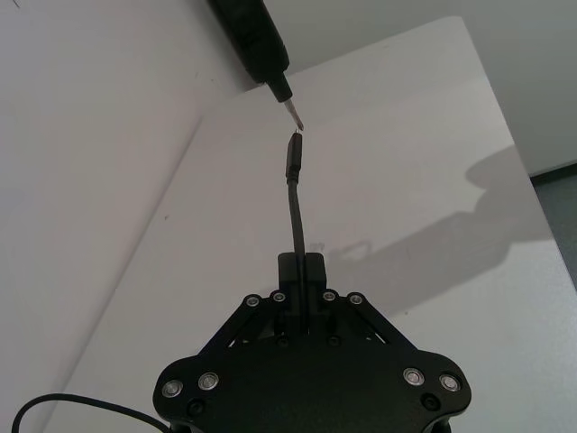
Depth ordering question: the point at (553, 162) in front of the point at (490, 285) relative to the camera? Reply YES or NO.
NO
From the camera, how far is the point at (390, 373)? Use meters.
about 0.113 metres
what's the real distance the point at (390, 373) to the point at (159, 225)
Use meters.
about 0.470 metres
Could you check if the point at (159, 225) is closer to the camera than 0.7 metres? Reply YES or NO.
YES
Measure the point at (182, 52) to the point at (386, 254), straight line. Use meters.
about 0.672 metres
